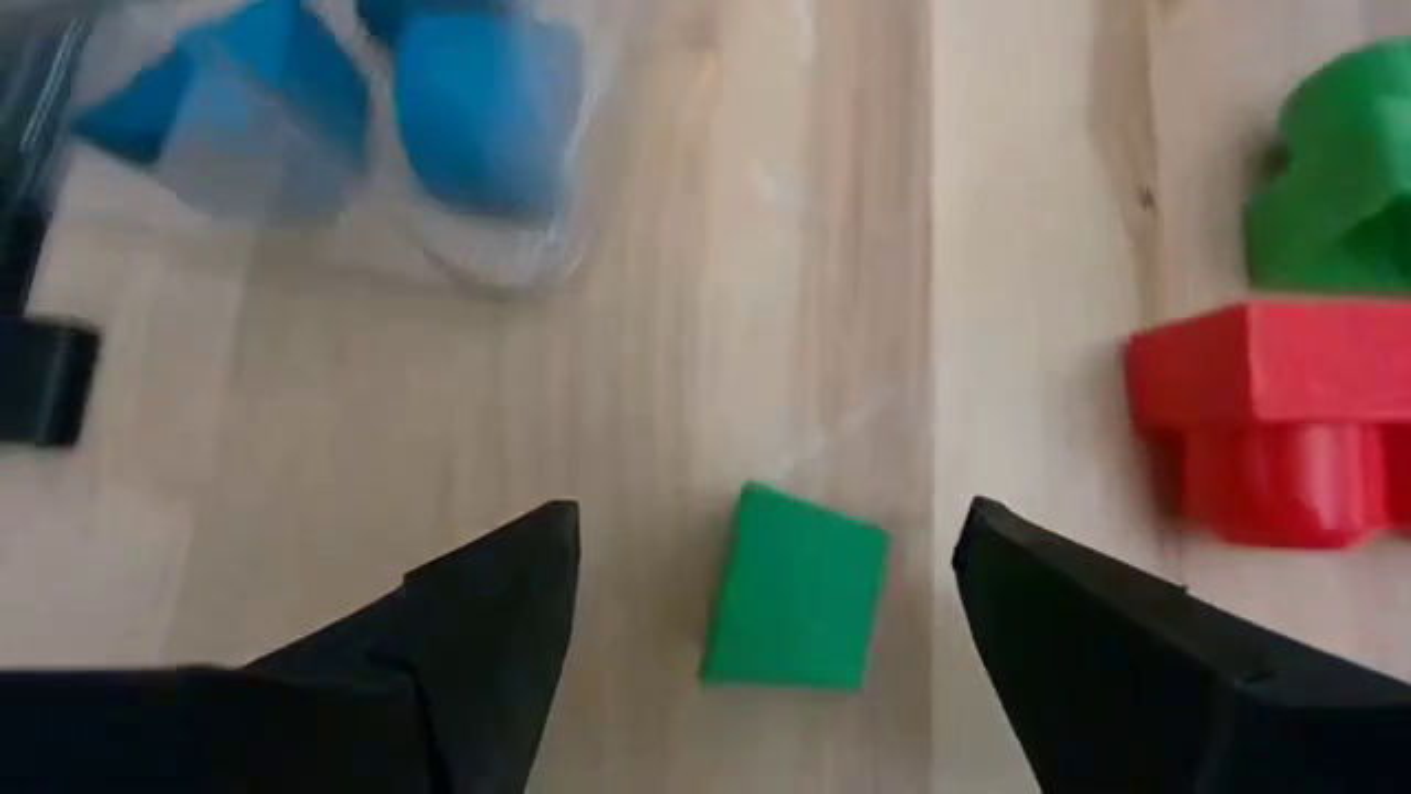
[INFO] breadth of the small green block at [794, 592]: 2.7 centimetres
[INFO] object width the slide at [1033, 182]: Not in view
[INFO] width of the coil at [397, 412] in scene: Can't see any coil
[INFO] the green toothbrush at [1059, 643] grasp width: Not in view
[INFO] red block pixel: [1279, 420]
